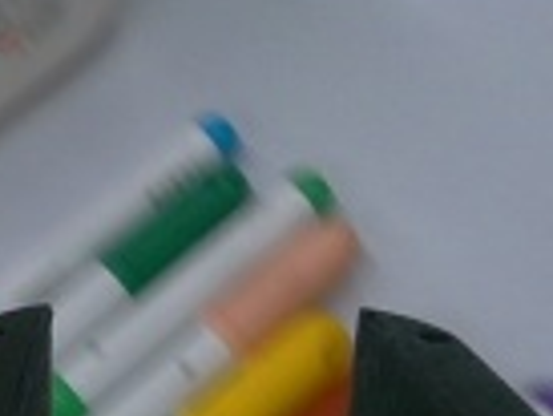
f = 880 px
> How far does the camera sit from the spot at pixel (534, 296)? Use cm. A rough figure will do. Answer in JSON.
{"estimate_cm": 24}
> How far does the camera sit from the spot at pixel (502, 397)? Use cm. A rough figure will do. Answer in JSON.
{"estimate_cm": 8}
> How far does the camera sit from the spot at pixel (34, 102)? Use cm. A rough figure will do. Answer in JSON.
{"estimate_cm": 28}
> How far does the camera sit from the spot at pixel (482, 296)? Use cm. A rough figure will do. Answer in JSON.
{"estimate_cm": 24}
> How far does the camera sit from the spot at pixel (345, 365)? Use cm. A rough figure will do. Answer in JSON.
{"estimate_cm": 22}
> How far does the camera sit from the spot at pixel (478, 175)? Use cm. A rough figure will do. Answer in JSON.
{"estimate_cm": 26}
